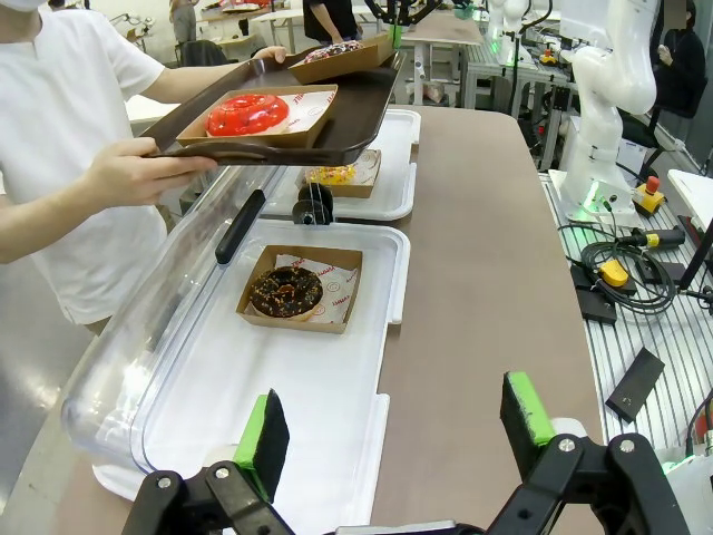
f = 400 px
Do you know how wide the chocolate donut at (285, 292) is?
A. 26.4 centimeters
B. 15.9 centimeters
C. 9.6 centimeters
C
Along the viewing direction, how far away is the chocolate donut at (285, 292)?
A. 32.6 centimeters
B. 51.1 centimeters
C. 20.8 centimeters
B
